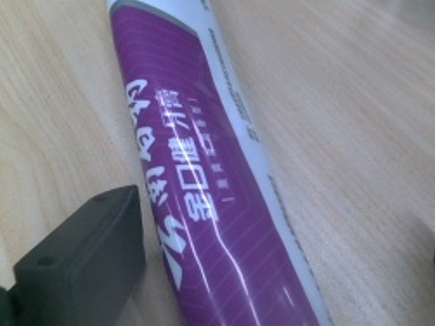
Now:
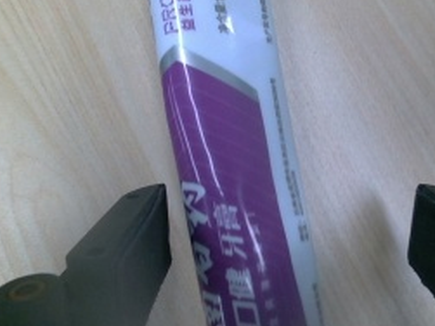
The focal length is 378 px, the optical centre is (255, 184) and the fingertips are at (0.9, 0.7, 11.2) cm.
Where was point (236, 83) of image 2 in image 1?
[176, 22]
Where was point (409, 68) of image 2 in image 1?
[337, 38]
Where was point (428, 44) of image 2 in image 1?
[348, 21]
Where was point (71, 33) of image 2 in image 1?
[41, 45]
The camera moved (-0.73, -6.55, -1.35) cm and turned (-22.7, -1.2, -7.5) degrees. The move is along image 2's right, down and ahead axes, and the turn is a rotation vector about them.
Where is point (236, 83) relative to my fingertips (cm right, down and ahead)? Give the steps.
Match in image 1: (176, 22)
Lens distortion: small
With the camera's turn undone = (176, 22) rotated by (22.7, 1.2, 7.5) degrees = (201, -217)
Parallax in y = -217 − 83 = -300 px
Pixels from centre = -217 − 184 = -401 px
Depth = (focal length × move down − pixels from centre × move ahead) / parallax = (378 × (-6.55) − (-401) × (-1.35)) / (-300) = (-2475.9 − 541.35) / (-300) = -3017.25 / (-300) = 10.1 cm
Right of the camera = (x − centre x) × depth / focal length = (236 − 255) × 10.1 / 378 = -0.5 cm
Down from the camera = (y − centre y) × depth / focal length = (83 − 184) × 10.1 / 378 = -2.7 cm
From the fingertips = (right, down, depth) − fingertips = (-0.5, -2.7, 10.1) − (0.9, 0.7, 11.2) = (-1.4, -3.4, -1.1) cm
Between the fingers? no
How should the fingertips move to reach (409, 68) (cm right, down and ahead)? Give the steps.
Match in image 1: (337, 38)
Lens distortion: small
With the camera's turn undone = (337, 38) rotated by (22.7, 1.2, 7.5) degrees = (406, -162)
Parallax in y = -162 − 68 = -230 px
Pixels from centre = -162 − 184 = -346 px
Depth = (focal length × move down − pixels from centre × move ahead) / parallax = (378 × (-6.55) − (-346) × (-1.35)) / (-230) = (-2475.9 − 467.1) / (-230) = -2943 / (-230) = 12.8 cm
Right of the camera = (x − centre x) × depth / focal length = (409 − 255) × 12.8 / 378 = 5.2 cm
Down from the camera = (y − centre y) × depth / focal length = (68 − 184) × 12.8 / 378 = -3.9 cm
From the fingertips = (right, down, depth) − fingertips = (5.2, -3.9, 12.8) − (0.9, 0.7, 11.2) = (4.3, -4.6, 1.6) cm
Between the fingers? no
